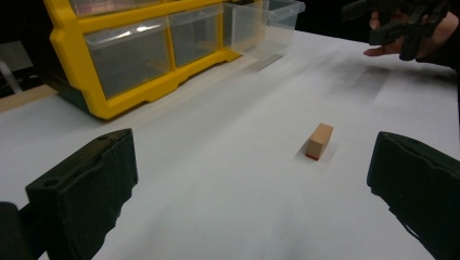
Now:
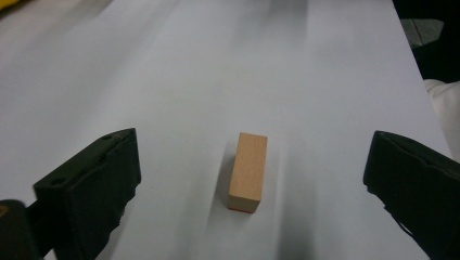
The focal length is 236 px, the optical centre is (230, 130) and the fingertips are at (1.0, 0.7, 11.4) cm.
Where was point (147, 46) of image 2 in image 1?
[278, 89]
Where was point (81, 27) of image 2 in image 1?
[246, 77]
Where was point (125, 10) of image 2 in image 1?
[270, 72]
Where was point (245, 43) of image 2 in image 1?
[333, 96]
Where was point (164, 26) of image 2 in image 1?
[290, 82]
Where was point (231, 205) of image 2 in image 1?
[308, 151]
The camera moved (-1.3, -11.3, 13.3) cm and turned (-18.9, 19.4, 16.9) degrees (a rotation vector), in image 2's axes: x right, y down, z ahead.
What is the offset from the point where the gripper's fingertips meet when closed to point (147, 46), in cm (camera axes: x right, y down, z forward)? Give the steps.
Same point in image 1: (278, 89)
Lens distortion: small
With the camera's turn undone = (278, 89) rotated by (18.9, -19.4, -16.9) degrees = (170, -1)
Parallax in y = -1 − 46 = -47 px
Pixels from centre = -1 − 130 = -131 px
Depth = (focal length × move down − pixels from centre × move ahead) ÷ parallax = (236 × (-11.3) − (-131) × 13.3) ÷ (-47) = (-2666.8 − (-1742.3)) ÷ (-47) = -924.5 ÷ (-47) = 19.7 cm
Right of the camera = (x − centre x) × depth ÷ focal length = (147 − 230) × 19.7 ÷ 236 = -6.9 cm
Down from the camera = (y − centre y) × depth ÷ focal length = (46 − 130) × 19.7 ÷ 236 = -7.0 cm
From the fingertips = (right, down, depth) − fingertips = (-6.9, -7.0, 19.7) − (1.0, 0.7, 11.4) = (-7.9, -7.7, 8.3) cm
Is that point where the fingertips would close? no
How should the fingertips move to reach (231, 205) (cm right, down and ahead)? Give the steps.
Same point in image 1: (308, 151)
Lens distortion: small
With the camera's turn undone = (308, 151) rotated by (18.9, -19.4, -16.9) degrees = (218, 61)
Parallax in y = 61 − 205 = -144 px
Pixels from centre = 61 − 130 = -69 px
Depth = (focal length × move down − pixels from centre × move ahead) ÷ parallax = (236 × (-11.3) − (-69) × 13.3) ÷ (-144) = (-2666.8 − (-917.7)) ÷ (-144) = -1749.1 ÷ (-144) = 12.1 cm
Right of the camera = (x − centre x) × depth ÷ focal length = (231 − 230) × 12.1 ÷ 236 = 0.1 cm
Down from the camera = (y − centre y) × depth ÷ focal length = (205 − 130) × 12.1 ÷ 236 = 3.8 cm
From the fingertips = (right, down, depth) − fingertips = (0.1, 3.8, 12.1) − (1.0, 0.7, 11.4) = (-0.9, 3.1, 0.7) cm
Is that point where the fingertips would close? no
